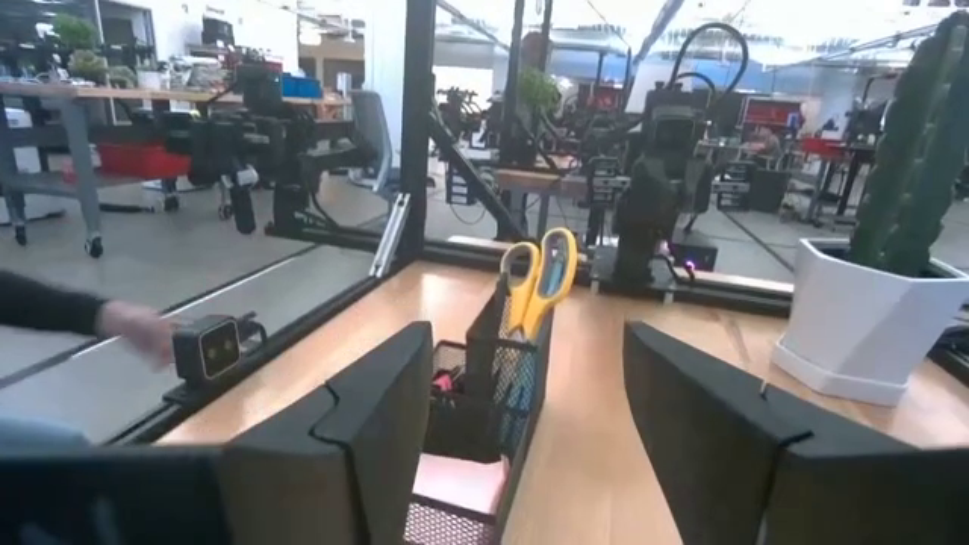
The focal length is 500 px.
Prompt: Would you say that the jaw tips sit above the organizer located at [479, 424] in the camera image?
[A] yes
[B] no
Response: [A]

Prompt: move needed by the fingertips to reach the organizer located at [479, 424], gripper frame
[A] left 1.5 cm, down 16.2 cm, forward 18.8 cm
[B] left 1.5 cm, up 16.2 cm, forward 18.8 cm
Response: [A]

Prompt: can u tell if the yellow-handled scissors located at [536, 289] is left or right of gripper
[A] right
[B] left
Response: [A]

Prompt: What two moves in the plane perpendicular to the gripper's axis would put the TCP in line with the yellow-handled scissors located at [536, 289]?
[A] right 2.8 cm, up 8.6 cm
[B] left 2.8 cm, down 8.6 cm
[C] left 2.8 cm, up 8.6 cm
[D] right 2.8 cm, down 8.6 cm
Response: [D]

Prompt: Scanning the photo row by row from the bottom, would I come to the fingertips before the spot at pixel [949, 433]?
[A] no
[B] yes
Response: [A]

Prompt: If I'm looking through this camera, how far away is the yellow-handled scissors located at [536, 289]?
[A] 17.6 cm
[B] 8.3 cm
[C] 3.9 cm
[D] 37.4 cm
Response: [D]

